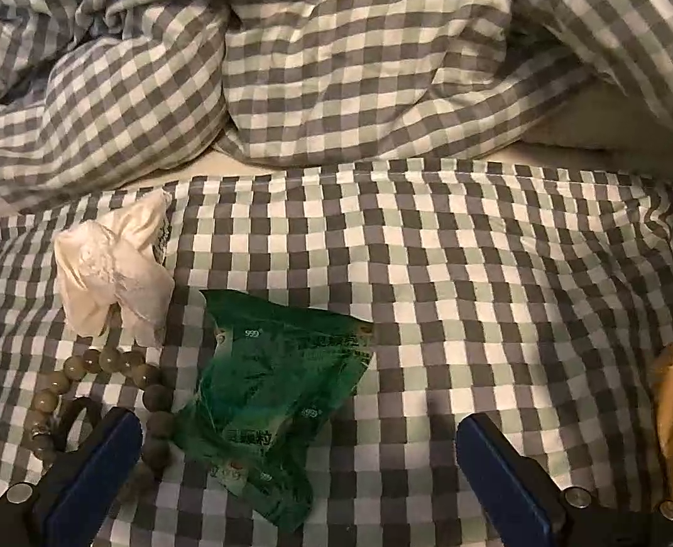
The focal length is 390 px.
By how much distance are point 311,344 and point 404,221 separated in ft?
0.307

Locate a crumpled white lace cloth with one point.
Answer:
[114, 270]

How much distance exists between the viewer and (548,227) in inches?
7.67

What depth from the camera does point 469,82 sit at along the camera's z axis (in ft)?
0.628

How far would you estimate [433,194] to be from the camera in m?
0.198

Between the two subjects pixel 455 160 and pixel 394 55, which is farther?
pixel 455 160

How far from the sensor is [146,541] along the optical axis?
10.8cm

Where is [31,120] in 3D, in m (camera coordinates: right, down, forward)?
(-0.217, -0.118, 0.202)

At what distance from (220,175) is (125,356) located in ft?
0.440

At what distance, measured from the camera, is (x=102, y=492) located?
67 mm

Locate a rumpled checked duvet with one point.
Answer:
(237,36)

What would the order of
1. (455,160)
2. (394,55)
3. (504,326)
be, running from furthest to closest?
(455,160) → (394,55) → (504,326)

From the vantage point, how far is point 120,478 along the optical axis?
0.253 feet

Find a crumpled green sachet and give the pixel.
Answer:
(274,401)

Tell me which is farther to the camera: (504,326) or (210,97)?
(210,97)

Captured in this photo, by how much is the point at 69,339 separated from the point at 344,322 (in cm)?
14.5

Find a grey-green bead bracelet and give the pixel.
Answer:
(99, 382)

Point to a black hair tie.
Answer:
(77, 419)

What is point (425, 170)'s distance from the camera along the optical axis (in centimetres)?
20.5

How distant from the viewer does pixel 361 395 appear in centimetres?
14.6

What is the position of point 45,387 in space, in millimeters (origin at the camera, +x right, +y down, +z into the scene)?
(-143, 55, 146)

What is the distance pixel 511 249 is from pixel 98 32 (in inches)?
11.18
